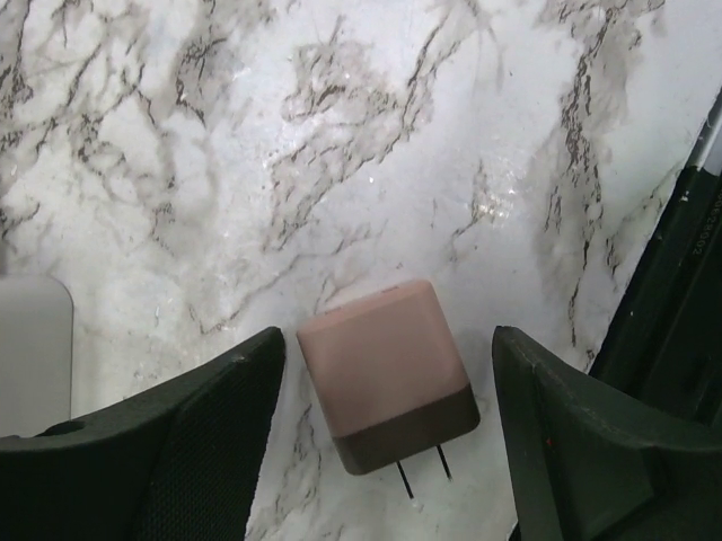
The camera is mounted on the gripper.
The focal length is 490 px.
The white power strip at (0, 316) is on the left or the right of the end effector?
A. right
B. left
B.
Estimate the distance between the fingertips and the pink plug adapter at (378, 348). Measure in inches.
0.4 inches
